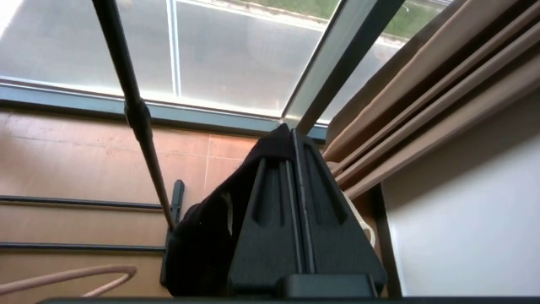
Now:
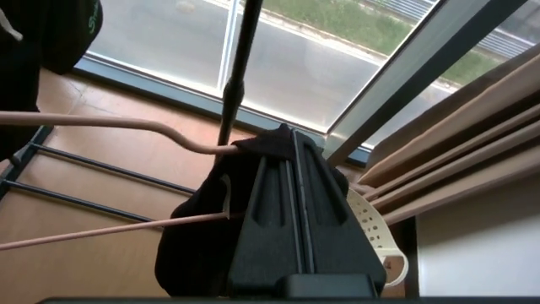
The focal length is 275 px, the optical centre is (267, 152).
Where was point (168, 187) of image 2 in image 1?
[126, 208]
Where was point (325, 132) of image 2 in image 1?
[280, 116]
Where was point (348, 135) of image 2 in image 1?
[301, 114]
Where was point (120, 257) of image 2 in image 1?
[86, 292]
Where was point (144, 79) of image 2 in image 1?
[76, 97]
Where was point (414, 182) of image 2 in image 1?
[371, 152]
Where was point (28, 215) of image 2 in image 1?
out of view
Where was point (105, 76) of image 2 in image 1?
[29, 101]
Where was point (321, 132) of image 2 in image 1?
[276, 116]
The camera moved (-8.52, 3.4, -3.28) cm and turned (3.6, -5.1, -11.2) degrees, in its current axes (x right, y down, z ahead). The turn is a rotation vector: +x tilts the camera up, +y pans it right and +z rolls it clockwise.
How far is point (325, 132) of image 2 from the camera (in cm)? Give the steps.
Match in image 1: (280, 116)
Lens distortion: small
With the camera's turn undone = (280, 116) rotated by (-3.6, 5.1, 11.2) degrees = (310, 139)
Disparity in x = 310 − 325 = -15 px
Pixels from centre = 310 − 267 = 43 px
Depth = (focal length × move right − pixels from centre × move ahead) / disparity = (275 × (-8.52) − 43 × (-3.28)) / (-15) = (-2343 − (-141.04)) / (-15) = -2201.96 / (-15) = 146.8 cm
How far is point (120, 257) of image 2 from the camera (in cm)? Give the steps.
Match in image 1: (86, 292)
Lens distortion: small
With the camera's turn undone = (86, 292) rotated by (-3.6, 5.1, 11.2) degrees = (90, 271)
Disparity in x = 90 − 120 = -30 px
Pixels from centre = 90 − 267 = -177 px
Depth = (focal length × move right − pixels from centre × move ahead) / disparity = (275 × (-8.52) − (-177) × (-3.28)) / (-30) = (-2343 − 580.56) / (-30) = -2923.56 / (-30) = 97.5 cm
